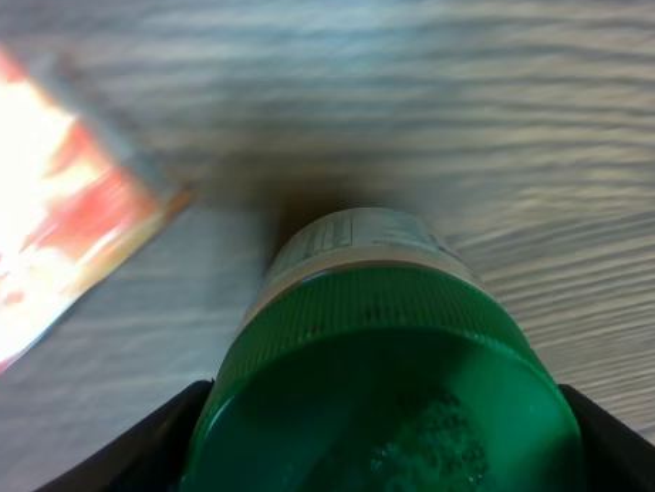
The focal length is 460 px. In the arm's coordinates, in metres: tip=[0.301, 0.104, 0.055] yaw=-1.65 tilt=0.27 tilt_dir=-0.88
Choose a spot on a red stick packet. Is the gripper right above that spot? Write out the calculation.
Red stick packet: at (54, 199)
Going straight down, the gripper lands at: (388, 407)
Offset right in the image ≈ -0.073 m
Offset up in the image ≈ 0.039 m
Image right, in the arm's axes = (cos(yaw), sin(yaw)) = (cos(-1.65), sin(-1.65)) = (-0.079, -0.997)
Image up, in the arm's axes = (-sin(yaw), cos(yaw)) = (0.997, -0.079)
Move = offset right × image right + offset up × image up = -0.073 × (-0.079, -0.997) + 0.039 × (0.997, -0.079) = (0.045, 0.070) m
Goal = tip + move = (0.301, 0.104) + (0.045, 0.070) = (0.346, 0.174) m
Distance to move = √(0.045² + 0.070²) = 0.083 m
Lined up (within 0.02 m)? 0.083 ≥ 0.02, so no
